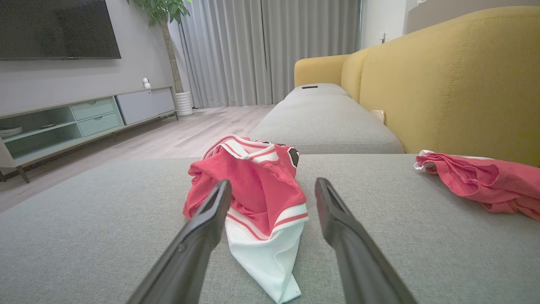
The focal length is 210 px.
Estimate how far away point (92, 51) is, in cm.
208.6
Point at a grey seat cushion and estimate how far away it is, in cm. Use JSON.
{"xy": [321, 123], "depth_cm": 77.1}
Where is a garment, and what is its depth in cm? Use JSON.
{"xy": [267, 214], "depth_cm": 23.3}
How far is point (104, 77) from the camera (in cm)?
232.8
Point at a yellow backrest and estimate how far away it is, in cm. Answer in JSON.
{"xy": [450, 77], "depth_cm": 49.1}
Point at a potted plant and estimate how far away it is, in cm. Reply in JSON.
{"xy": [163, 11], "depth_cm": 285.2}
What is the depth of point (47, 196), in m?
0.418
